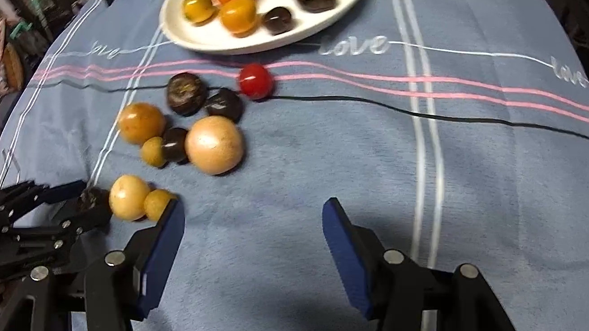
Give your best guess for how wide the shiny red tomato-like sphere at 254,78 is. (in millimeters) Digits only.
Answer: 32
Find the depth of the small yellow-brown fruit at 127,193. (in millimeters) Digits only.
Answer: 200
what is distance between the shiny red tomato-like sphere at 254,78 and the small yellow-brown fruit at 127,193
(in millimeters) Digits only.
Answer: 140
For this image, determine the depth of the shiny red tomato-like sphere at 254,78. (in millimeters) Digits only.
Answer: 225
